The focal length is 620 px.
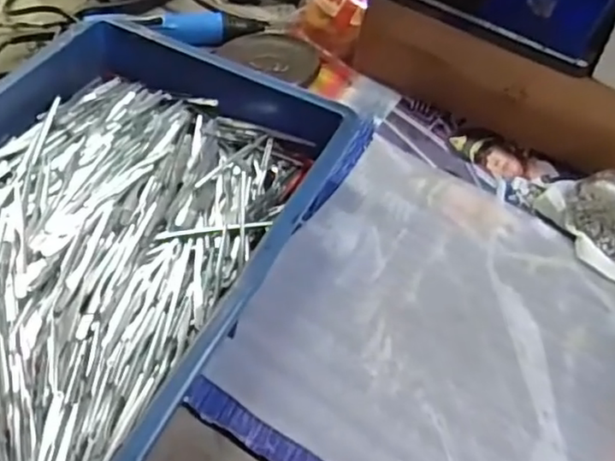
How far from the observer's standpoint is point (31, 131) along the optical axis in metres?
0.535

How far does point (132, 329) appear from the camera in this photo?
434 mm

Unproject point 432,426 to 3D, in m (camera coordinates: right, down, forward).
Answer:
(0.084, 0.137, 0.461)

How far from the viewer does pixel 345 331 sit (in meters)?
0.496

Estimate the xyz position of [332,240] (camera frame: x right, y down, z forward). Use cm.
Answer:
(1.9, 0.8, 55.0)

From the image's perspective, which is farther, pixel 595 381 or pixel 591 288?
pixel 591 288

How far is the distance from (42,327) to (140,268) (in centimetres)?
8.3

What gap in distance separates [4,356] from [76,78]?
302 millimetres

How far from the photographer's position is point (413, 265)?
0.549 meters

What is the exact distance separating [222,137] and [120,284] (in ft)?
0.614

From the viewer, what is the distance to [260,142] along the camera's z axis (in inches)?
22.65

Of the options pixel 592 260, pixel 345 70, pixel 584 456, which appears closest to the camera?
pixel 584 456

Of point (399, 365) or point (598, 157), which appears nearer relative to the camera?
point (399, 365)

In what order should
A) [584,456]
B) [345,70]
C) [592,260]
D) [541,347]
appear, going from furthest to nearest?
1. [345,70]
2. [592,260]
3. [541,347]
4. [584,456]

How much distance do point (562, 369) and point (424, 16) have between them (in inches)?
14.09

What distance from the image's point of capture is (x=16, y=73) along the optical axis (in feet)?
1.688

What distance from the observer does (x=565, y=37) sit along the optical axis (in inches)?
21.92

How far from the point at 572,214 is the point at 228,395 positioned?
0.359 metres

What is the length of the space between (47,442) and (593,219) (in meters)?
0.491

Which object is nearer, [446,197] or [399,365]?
[399,365]

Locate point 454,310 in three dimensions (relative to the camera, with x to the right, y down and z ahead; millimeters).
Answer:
(115, 63, 528)

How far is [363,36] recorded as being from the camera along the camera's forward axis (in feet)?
2.240

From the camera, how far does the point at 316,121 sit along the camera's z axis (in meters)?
0.562
